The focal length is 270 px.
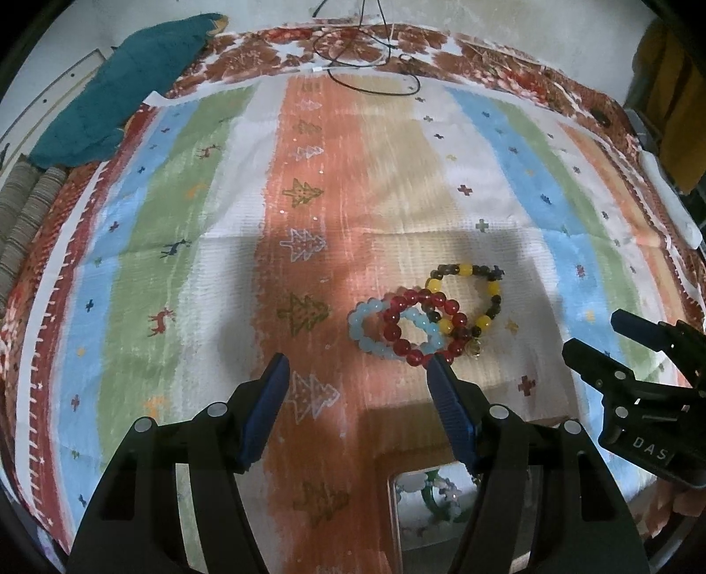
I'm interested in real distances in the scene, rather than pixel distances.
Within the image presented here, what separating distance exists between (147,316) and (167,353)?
0.05m

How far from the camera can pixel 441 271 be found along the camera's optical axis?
0.24 m

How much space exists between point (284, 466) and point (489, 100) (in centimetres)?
69.1

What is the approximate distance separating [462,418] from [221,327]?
19.2cm

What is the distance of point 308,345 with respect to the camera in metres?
0.20

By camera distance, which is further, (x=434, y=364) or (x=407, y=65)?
(x=407, y=65)

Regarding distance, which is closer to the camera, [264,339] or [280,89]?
[264,339]

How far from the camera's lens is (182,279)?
0.22 metres

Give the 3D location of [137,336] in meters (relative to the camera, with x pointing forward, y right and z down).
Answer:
(0.190, -0.207, 0.042)

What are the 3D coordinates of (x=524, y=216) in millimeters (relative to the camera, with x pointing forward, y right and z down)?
(281, 207, -92)

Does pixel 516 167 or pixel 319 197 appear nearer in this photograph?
pixel 319 197

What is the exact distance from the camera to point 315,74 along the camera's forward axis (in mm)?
405

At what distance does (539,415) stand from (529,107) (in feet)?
2.28

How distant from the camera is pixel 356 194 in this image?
274 mm

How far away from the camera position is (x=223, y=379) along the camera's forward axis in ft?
0.60

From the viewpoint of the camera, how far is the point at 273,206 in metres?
0.26

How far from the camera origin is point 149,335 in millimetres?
193

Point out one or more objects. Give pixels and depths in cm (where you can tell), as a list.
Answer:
- open tan box (393, 508): 11.1 cm
- teal cloth (110, 102)
